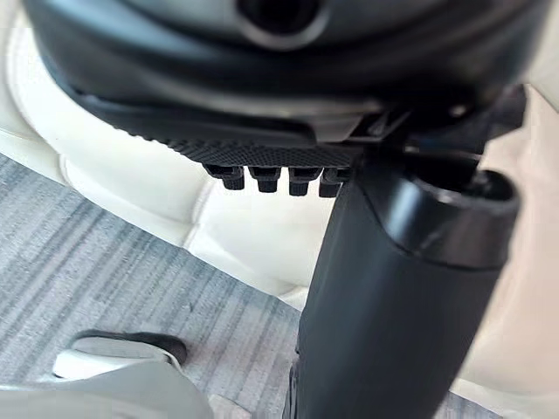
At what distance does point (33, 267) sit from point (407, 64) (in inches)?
28.63

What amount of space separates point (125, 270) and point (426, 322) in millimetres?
646

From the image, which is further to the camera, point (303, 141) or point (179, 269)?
point (179, 269)

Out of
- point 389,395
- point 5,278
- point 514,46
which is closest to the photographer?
point 514,46

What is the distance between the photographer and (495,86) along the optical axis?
4.7cm

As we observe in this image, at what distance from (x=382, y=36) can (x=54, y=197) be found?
2.416 ft

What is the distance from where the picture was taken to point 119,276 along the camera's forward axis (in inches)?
22.05

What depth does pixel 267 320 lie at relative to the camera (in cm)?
62.6

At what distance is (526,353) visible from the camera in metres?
0.34

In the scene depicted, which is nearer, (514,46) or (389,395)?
(514,46)

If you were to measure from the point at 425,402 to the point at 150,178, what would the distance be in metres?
0.32

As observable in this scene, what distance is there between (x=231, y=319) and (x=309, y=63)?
2.050ft

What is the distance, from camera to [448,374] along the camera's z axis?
0.06 meters

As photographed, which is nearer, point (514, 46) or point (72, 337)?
point (514, 46)

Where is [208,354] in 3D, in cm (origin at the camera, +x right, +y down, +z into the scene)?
(-18.0, 28.7, 56.7)

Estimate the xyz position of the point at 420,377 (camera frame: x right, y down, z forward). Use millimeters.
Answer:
(30, 36, 61)

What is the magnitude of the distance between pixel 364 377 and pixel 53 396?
0.672ft

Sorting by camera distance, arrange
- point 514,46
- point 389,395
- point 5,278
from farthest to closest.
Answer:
point 5,278
point 389,395
point 514,46

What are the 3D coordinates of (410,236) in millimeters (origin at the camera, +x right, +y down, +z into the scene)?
(24, 3, 51)

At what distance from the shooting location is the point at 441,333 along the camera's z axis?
5.7 cm

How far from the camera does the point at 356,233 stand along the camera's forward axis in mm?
59

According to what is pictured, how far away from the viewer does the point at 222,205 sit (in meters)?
0.29

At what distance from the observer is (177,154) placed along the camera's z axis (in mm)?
257
